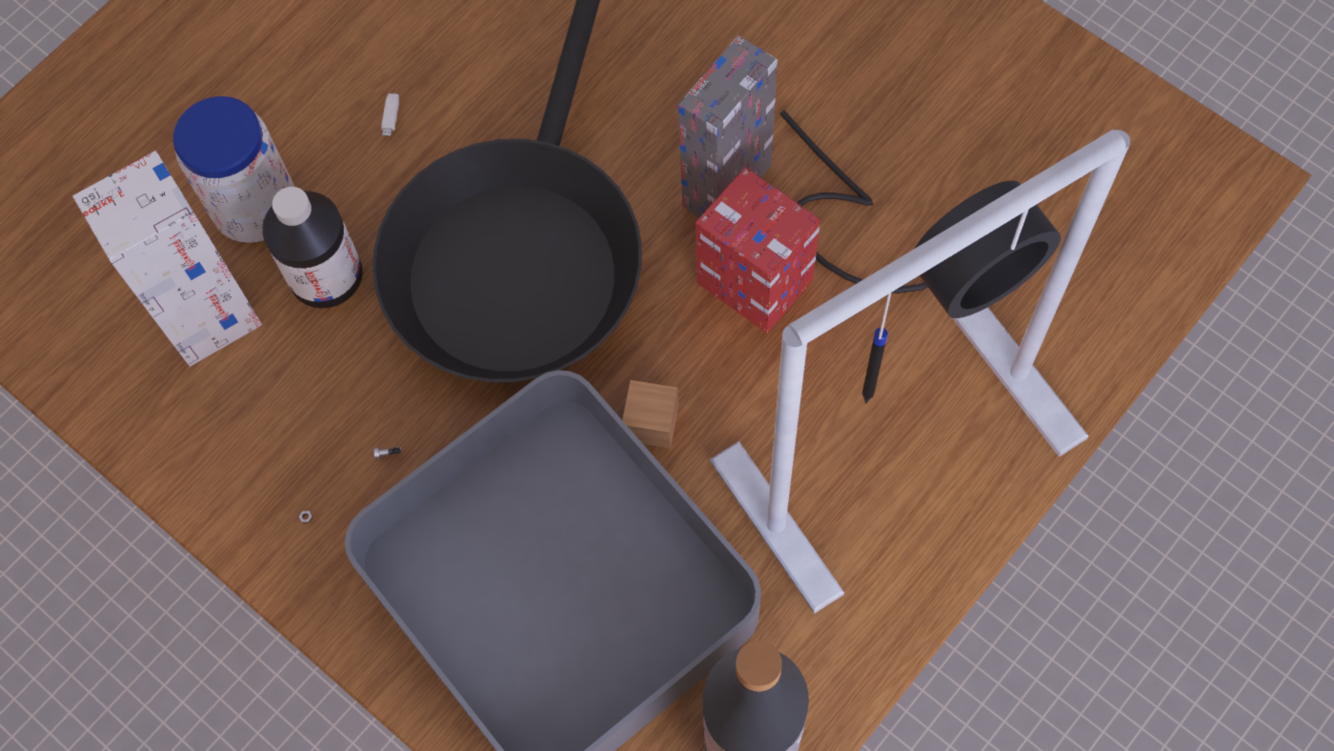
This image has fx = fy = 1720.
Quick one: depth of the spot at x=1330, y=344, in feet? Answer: 8.1ft
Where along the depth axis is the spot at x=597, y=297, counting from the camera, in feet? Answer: 5.1ft
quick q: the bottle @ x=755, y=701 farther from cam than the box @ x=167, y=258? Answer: No
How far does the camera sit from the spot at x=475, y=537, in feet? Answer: 4.8ft
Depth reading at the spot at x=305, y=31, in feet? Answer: 5.5ft
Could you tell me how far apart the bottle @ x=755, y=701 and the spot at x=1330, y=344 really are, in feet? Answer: 5.2ft
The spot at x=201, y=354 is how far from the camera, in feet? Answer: 5.0ft
